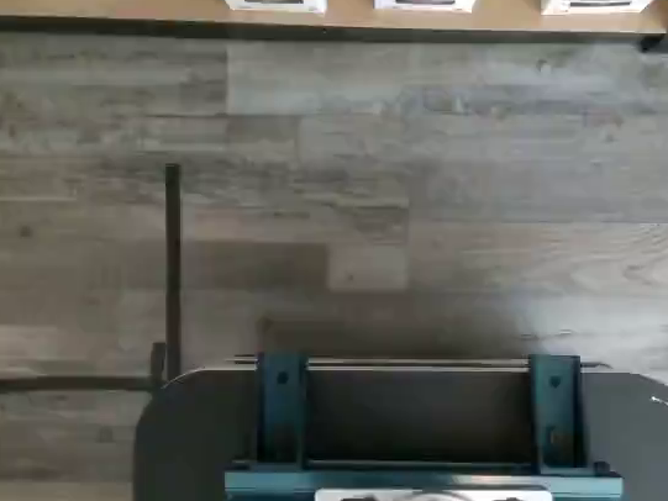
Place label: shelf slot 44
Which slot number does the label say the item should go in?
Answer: Slot 44
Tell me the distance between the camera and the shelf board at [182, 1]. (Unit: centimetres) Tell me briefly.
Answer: About 93.9 centimetres from the camera.
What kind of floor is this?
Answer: Greyish-brown wood-look planks
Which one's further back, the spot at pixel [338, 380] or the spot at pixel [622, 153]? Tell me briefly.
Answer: The spot at pixel [622, 153] sits farther back.
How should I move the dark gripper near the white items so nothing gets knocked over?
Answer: Slowly and gently, avoiding bumps
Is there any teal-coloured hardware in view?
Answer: Yes, there are teal parts at the bottom of the photo.
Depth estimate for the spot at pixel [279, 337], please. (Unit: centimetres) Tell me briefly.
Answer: I'd say 99.4 centimetres.
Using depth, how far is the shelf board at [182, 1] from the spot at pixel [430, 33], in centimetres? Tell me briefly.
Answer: Around 31.4 centimetres.
